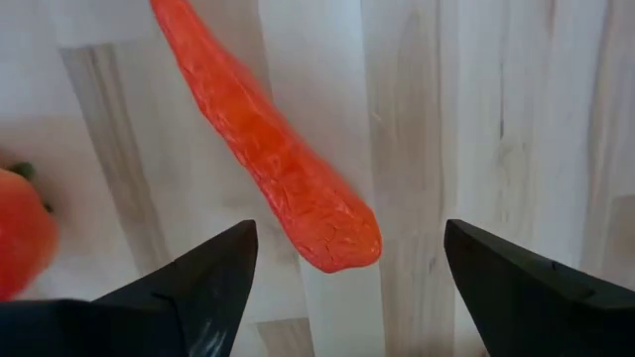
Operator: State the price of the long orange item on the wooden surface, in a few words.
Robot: Can't tell from the photo.
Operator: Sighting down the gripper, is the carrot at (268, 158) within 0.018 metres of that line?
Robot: No
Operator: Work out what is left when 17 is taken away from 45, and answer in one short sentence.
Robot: Taking 17 away from 45 leaves 28.
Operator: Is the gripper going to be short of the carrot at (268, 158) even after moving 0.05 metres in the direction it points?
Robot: No
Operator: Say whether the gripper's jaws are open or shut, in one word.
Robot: Open
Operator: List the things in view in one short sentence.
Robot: There is an orange carrot, part of a round red item with a bit of green, and two dark gripper fingers over a wooden surface.
